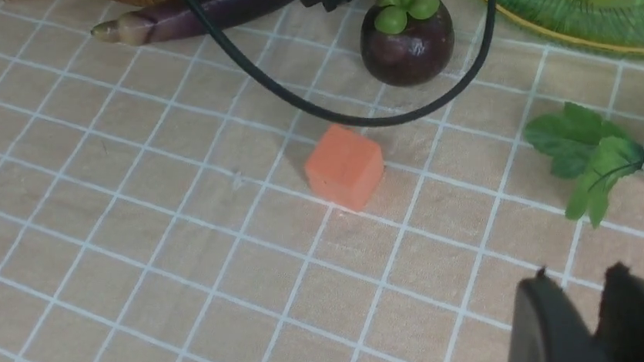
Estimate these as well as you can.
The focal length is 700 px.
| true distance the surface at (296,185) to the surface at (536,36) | 0.20 m |
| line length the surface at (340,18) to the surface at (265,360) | 0.26 m |
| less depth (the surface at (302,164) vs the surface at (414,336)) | the surface at (414,336) |
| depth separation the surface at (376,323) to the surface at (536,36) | 0.08 m |
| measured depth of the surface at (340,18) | 0.53 m |
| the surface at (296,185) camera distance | 0.46 m |
